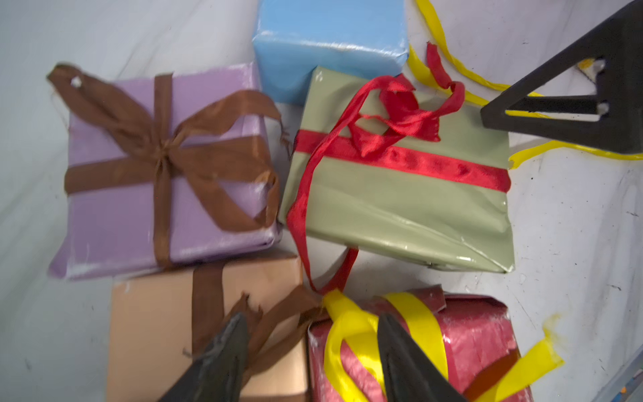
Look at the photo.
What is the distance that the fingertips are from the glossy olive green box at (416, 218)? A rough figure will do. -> Around 4 inches.
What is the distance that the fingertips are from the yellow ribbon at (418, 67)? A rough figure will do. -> Around 11 inches.
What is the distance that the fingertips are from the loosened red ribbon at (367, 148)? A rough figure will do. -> Around 5 inches.
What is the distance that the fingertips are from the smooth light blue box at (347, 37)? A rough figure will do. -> Around 8 inches.
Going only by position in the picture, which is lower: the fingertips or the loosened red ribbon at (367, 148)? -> The fingertips are lower in the picture.
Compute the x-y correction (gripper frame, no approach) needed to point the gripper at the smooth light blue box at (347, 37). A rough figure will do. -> Right 1 inch / up 5 inches.
